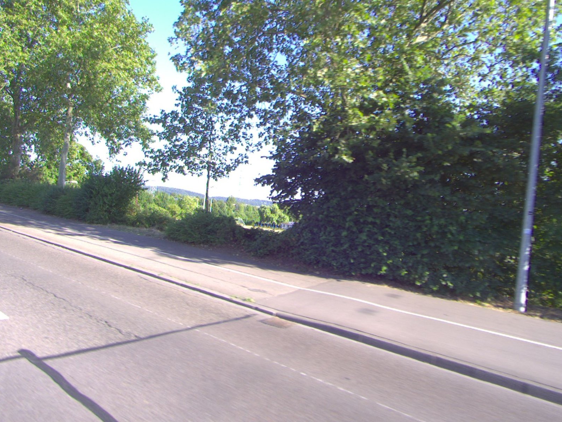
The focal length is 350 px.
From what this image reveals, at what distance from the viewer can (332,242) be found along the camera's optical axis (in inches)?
384

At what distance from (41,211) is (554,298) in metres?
23.8

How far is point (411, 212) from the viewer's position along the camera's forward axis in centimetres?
878

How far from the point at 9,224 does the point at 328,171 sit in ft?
43.7

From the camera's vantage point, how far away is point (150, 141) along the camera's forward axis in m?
23.8

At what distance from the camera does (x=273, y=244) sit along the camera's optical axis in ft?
37.5

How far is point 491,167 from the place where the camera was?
820cm

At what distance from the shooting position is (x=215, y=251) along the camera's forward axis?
12596 mm

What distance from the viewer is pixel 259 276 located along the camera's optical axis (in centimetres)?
891

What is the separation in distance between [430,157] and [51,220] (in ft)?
60.2

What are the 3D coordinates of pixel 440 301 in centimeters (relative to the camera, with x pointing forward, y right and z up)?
(782, 367, -199)

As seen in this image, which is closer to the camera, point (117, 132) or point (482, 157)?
point (482, 157)

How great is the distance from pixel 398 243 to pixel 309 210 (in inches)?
113

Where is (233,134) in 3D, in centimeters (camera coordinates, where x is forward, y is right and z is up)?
(1412, -189, 296)

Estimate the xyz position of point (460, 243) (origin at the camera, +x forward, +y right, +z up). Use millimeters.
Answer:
(8463, 4450, -782)

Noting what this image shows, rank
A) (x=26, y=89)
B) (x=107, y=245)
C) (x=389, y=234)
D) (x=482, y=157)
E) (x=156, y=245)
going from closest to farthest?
(x=482, y=157)
(x=389, y=234)
(x=107, y=245)
(x=156, y=245)
(x=26, y=89)

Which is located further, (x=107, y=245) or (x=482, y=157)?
(x=107, y=245)

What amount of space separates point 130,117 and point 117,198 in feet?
22.4

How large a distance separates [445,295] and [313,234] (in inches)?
156

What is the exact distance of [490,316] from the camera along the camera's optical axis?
6923 mm

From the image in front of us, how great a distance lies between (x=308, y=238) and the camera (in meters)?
12.1

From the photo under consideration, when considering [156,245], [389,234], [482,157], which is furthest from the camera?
[156,245]

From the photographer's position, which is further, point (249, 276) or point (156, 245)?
point (156, 245)
